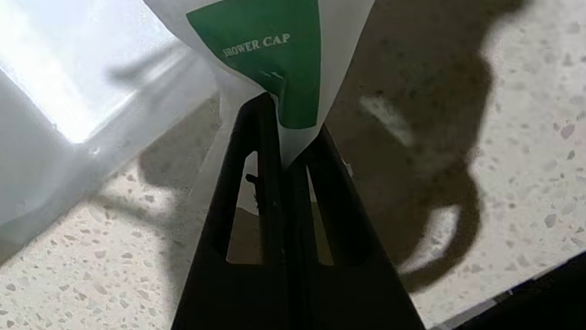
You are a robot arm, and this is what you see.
what is distance between point [54, 204] and point [56, 260]
1: 2.9 cm
2: 4.6 cm
-> 1
Not the pixel distance, the real one: how far is point [564, 69] from point [537, 238]?
1: 3.9 cm
2: 10.4 cm
3: 16.8 cm
4: 6.4 cm
-> 4
For my depth test, please say which of point [56, 260] and point [34, 133] is the farther object.
1: point [56, 260]
2: point [34, 133]
-> 2
In this picture, how far from the camera is point [564, 69]?
1: 16.4 cm
2: 10.5 cm
3: 25.6 cm
4: 6.7 cm
-> 1
